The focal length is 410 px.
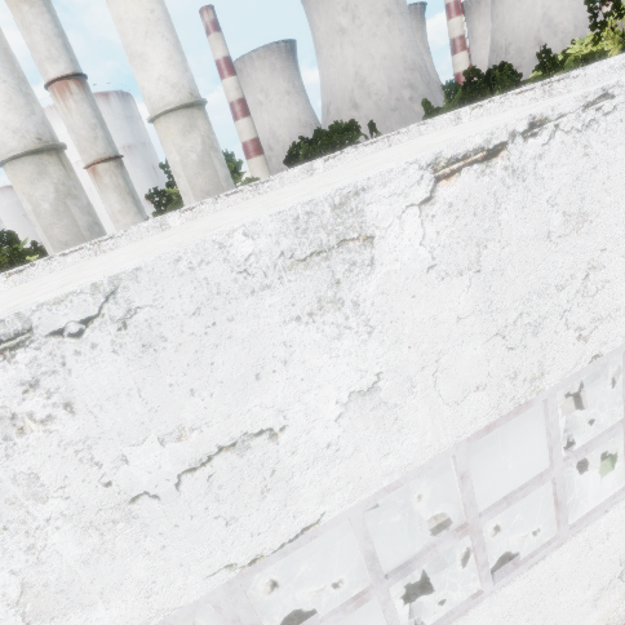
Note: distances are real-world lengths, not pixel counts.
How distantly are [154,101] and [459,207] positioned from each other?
2007 centimetres

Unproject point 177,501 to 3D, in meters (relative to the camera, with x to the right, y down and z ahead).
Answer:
(-1.08, 1.52, 3.17)

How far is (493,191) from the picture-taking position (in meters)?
3.80

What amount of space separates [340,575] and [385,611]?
4872 millimetres

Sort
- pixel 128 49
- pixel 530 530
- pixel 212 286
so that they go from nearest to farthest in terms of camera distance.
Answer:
pixel 212 286 → pixel 530 530 → pixel 128 49

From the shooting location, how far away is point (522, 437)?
36.0 feet

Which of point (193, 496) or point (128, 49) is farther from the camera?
point (128, 49)

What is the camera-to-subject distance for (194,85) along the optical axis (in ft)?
65.8

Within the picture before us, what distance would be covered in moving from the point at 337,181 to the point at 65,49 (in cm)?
6257

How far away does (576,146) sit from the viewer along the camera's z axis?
409cm

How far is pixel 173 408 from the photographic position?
3009 mm

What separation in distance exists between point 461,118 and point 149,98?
15.0 m

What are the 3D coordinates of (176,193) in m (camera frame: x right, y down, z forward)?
(-8.68, -7.50, 26.20)

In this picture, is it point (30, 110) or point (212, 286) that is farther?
point (30, 110)

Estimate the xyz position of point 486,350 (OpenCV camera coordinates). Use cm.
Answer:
(171, 39, 418)

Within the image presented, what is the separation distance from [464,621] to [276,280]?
4.97 m

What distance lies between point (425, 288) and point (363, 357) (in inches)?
32.3

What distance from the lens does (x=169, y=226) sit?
1969cm

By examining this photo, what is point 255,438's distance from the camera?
10.9 ft

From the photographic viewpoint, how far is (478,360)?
4.16 meters

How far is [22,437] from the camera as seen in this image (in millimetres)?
2625

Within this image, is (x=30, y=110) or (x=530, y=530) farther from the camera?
(x=30, y=110)

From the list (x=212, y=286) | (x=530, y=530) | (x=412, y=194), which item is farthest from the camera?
(x=530, y=530)
